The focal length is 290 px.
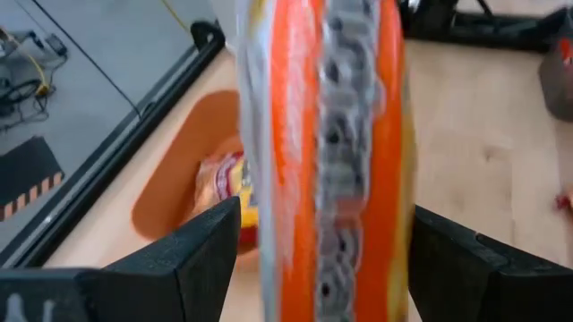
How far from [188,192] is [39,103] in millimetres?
2354

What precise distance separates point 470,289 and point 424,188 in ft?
0.992

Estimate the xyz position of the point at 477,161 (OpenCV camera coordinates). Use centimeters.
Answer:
(23.2, -0.3, 35.4)

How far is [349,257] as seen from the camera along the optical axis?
6.6cm

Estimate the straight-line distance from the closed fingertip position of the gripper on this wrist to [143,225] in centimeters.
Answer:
23.4

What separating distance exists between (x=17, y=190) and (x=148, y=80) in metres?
0.994

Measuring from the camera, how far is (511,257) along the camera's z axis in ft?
0.206

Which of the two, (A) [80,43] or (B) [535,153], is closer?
(B) [535,153]

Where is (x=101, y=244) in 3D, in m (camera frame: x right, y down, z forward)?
(-0.229, 0.099, 0.351)

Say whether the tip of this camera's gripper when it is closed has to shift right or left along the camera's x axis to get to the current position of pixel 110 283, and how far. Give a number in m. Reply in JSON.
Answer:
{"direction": "left", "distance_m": 0.035}

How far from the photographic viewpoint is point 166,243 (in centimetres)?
6.9

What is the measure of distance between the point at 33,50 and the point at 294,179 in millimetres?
3290

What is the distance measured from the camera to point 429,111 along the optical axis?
41.0cm

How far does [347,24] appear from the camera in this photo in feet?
0.200

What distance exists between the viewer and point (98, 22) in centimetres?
263.7

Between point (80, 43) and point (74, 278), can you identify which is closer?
point (74, 278)

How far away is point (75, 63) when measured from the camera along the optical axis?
7.427ft

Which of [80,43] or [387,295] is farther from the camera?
[80,43]

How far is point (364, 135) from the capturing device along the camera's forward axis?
0.063 meters

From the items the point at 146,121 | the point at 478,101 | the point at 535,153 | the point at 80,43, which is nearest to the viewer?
the point at 535,153

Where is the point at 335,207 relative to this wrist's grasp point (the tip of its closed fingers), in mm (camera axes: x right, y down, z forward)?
(0, -9, -46)

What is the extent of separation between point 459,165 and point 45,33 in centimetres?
334.3

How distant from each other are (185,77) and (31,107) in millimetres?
2193

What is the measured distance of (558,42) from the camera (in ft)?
1.298

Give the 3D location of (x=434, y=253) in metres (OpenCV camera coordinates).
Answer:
(0.039, 0.024, 0.077)

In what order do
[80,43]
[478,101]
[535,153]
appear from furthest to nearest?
[80,43] → [478,101] → [535,153]

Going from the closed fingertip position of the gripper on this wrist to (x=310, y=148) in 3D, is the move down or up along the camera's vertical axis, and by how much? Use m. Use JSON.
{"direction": "up", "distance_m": 0.022}
